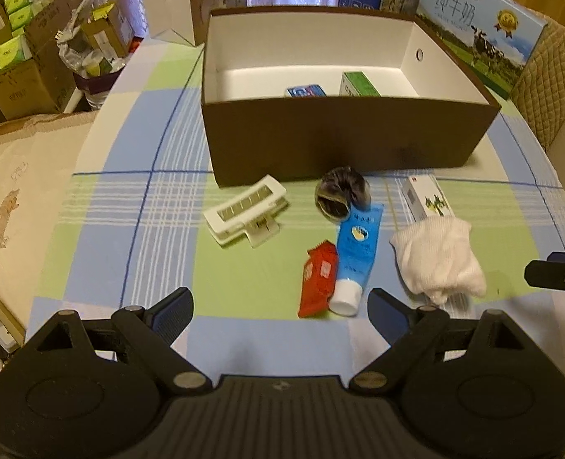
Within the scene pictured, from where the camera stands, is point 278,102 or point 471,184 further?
point 471,184

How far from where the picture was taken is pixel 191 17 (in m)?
0.446

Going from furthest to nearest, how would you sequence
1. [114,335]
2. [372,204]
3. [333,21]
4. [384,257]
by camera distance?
[333,21] → [372,204] → [384,257] → [114,335]

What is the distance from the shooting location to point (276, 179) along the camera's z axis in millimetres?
355

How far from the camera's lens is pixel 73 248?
297 mm

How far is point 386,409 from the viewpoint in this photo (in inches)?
2.03

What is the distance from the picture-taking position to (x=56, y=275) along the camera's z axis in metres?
0.278

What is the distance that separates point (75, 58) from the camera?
76.5 cm

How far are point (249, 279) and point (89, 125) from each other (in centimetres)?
82.3

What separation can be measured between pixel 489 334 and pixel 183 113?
0.442m

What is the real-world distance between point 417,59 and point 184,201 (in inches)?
17.22

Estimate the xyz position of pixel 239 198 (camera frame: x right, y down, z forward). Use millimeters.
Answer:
(-44, -32, 312)

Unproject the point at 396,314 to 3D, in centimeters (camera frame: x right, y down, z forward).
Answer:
(4.4, 3.3, 11.0)

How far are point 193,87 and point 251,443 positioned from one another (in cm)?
49.4

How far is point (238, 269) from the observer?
0.989ft

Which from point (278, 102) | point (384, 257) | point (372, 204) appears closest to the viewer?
point (278, 102)

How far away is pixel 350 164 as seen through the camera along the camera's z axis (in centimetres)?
35.0

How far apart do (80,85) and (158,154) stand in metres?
0.889

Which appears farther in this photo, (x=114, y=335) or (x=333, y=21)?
(x=333, y=21)

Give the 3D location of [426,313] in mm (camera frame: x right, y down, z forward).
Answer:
(50, 30, 97)

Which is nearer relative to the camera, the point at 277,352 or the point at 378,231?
the point at 277,352

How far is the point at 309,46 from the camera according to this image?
1.446 feet

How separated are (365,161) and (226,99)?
0.745 feet
